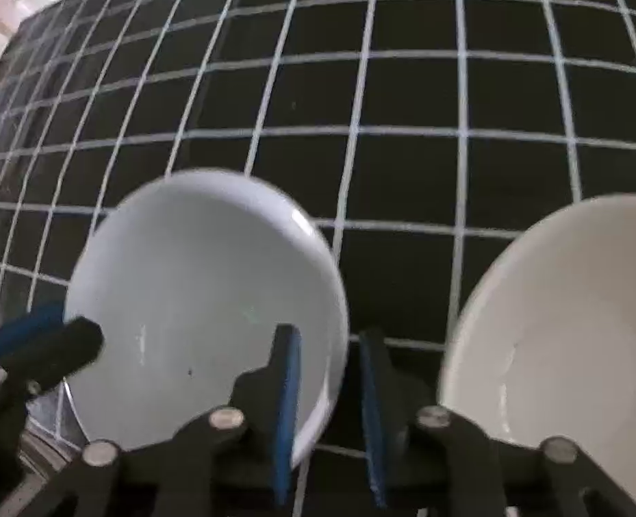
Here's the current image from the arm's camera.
(1) How far from the camera would you say the surface at (491, 14) is, in m?
Solution: 0.177 m
(2) The surface at (272, 115) to the surface at (372, 127), how far, in m?
Solution: 0.052 m
(3) Tell me the distance between the camera and the surface at (272, 115). Measure in m.
Solution: 0.198 m
